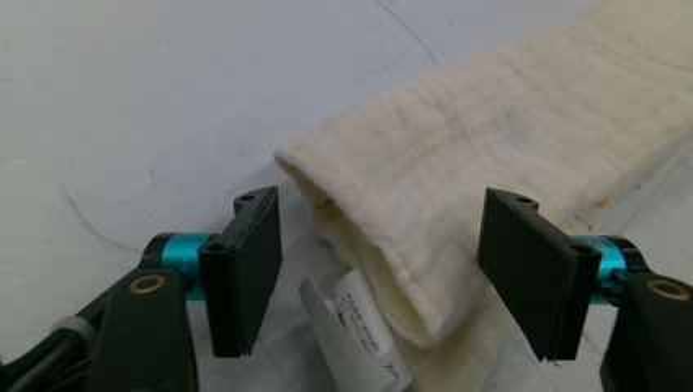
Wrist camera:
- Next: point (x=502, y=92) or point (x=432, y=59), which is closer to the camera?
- Point (x=502, y=92).
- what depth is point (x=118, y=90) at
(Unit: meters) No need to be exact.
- 0.13 m.
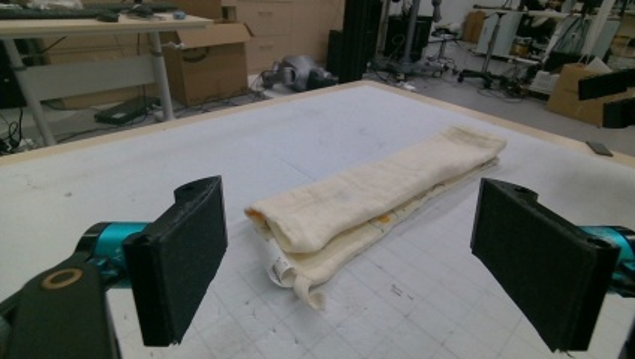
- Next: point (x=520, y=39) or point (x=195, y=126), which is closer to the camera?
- Point (x=195, y=126).
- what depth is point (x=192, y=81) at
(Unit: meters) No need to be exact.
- 2.27 m.
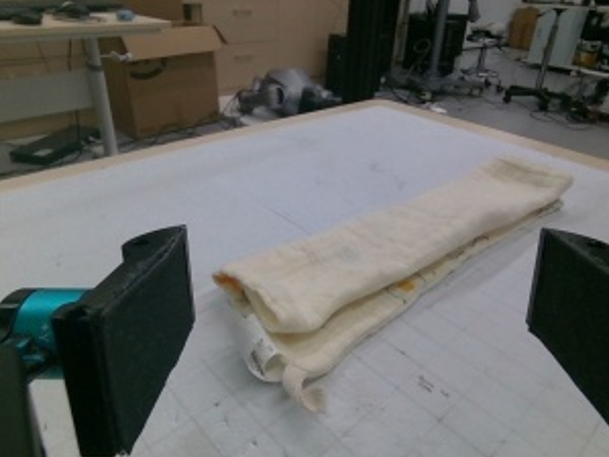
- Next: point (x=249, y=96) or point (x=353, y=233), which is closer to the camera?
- Point (x=353, y=233).
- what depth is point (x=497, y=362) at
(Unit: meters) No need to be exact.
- 0.22 m.
